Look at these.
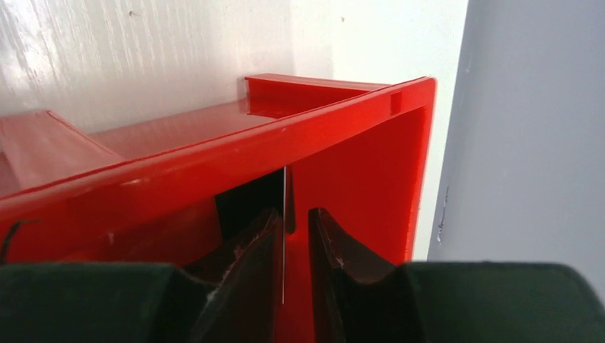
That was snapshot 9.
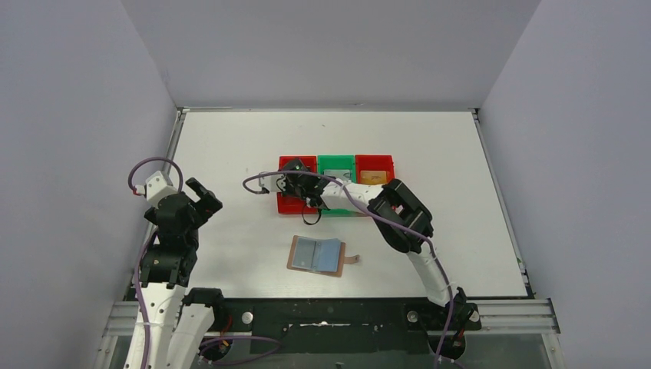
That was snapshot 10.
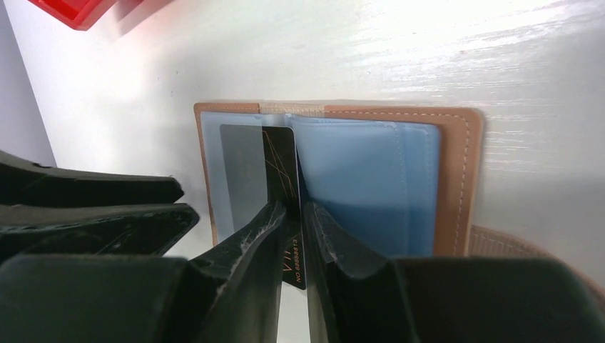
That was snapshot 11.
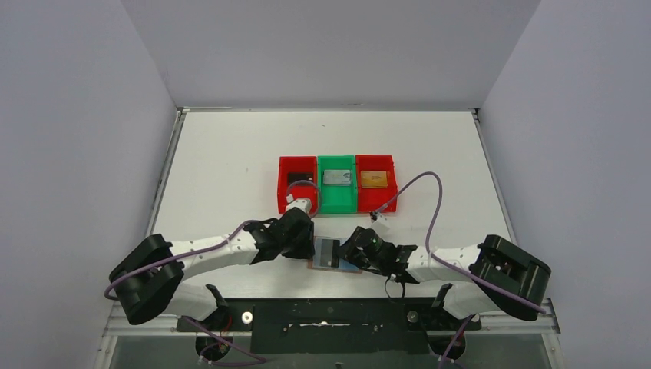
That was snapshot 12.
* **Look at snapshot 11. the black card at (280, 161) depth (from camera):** 15 cm.
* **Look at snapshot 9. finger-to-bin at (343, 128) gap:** 7 cm.
